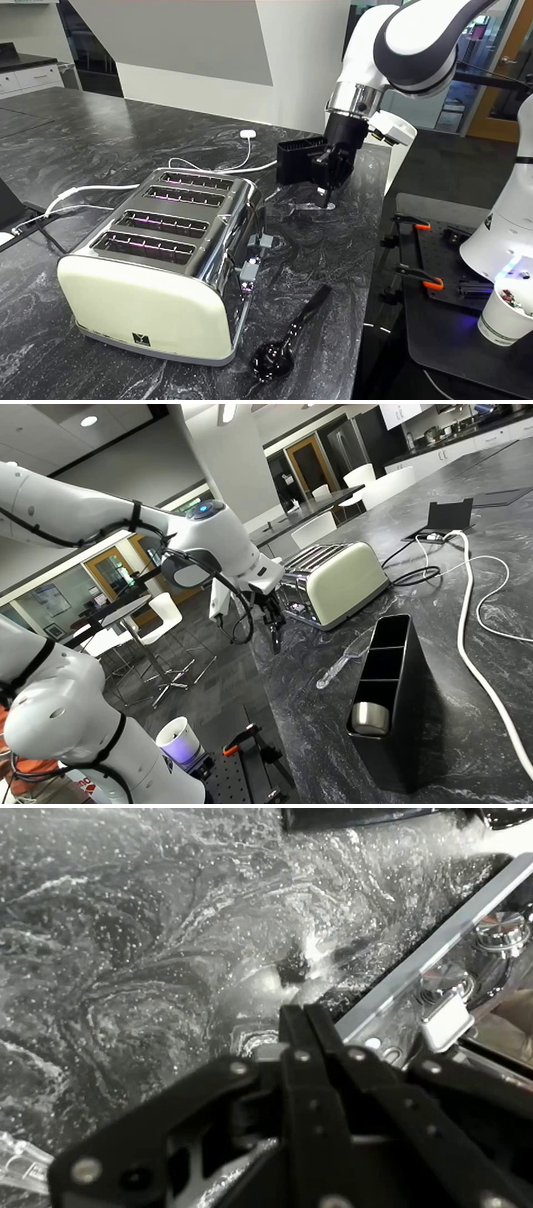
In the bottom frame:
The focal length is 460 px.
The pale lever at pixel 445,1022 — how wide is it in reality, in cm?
3.1 cm or so.
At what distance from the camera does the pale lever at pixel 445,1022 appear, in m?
Approximately 0.256 m.
